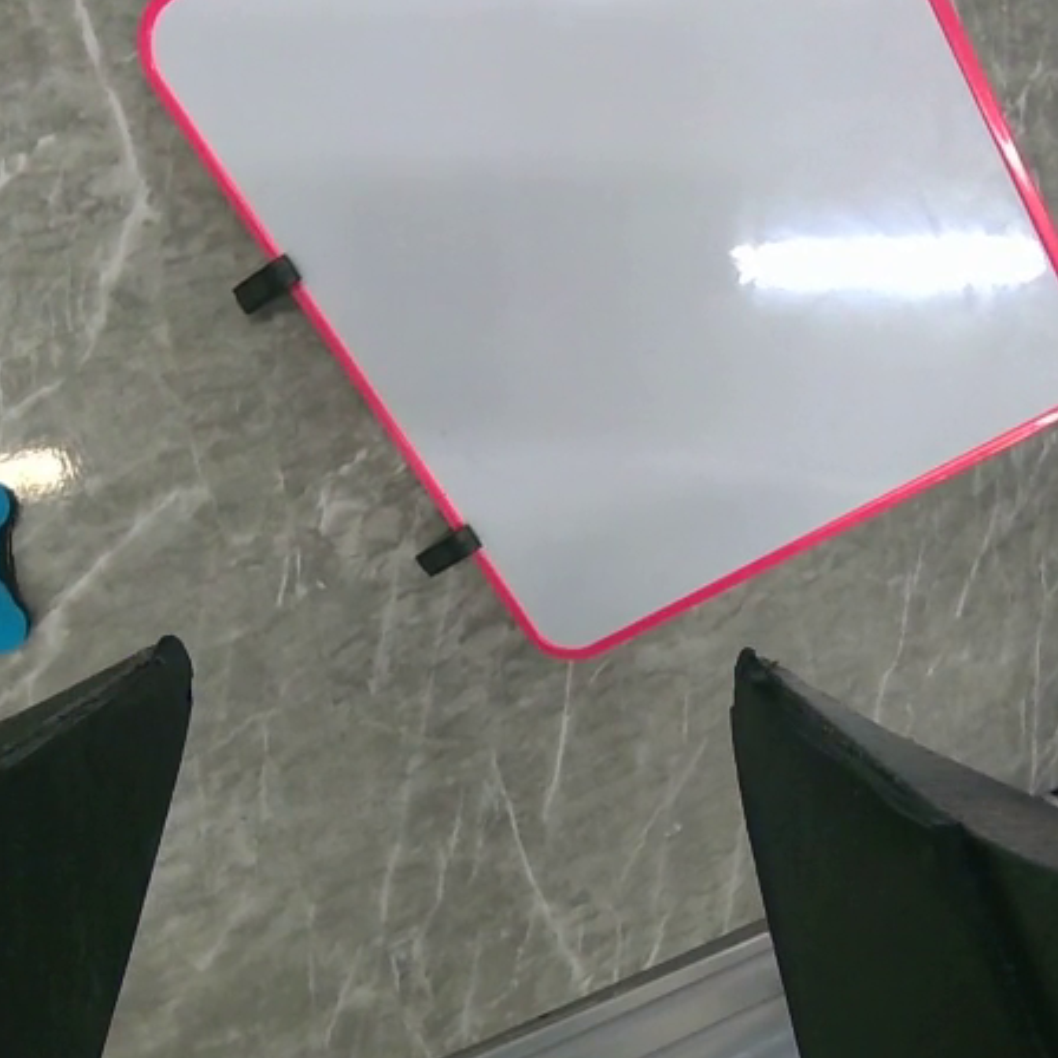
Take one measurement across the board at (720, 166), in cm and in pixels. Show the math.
Real span ≈ 28.5 cm
Endpoints: (328, 345), (971, 52)
Apparent span = √((971 − 328)² + (345 − 52)²) = 707 px
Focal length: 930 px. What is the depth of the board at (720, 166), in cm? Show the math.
Distance from the camera = focal length × real span / apparent span = 930 × 28.5 / 707 = 37.5 cm
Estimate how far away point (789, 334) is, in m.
0.39
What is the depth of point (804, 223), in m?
0.38
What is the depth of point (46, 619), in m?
0.41
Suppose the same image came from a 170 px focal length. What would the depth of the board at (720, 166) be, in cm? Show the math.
Distance from the camera = focal length × real span / apparent span = 170 × 28.5 / 707 = 6.9 cm
